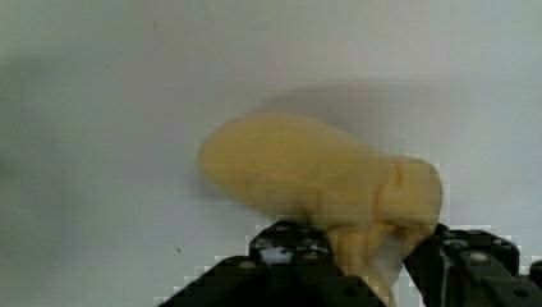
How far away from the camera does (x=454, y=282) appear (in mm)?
119

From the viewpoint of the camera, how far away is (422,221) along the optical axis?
0.133 metres

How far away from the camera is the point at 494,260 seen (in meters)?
0.111

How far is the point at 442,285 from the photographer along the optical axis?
0.125 m

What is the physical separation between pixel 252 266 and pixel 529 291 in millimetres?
65

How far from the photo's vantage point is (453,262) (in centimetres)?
11.9

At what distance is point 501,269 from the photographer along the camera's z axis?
106 millimetres

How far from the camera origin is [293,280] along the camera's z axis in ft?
0.345

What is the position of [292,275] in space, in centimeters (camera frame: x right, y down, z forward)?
(0.4, 3.4, 10.6)

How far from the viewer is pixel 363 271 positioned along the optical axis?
0.130 metres

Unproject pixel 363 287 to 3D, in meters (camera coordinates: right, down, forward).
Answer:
(0.019, 0.030, 0.087)

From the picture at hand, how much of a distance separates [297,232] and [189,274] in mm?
72

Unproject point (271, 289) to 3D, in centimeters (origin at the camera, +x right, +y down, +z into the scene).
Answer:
(-0.1, 3.7, 10.5)

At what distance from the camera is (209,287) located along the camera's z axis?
3.76 inches
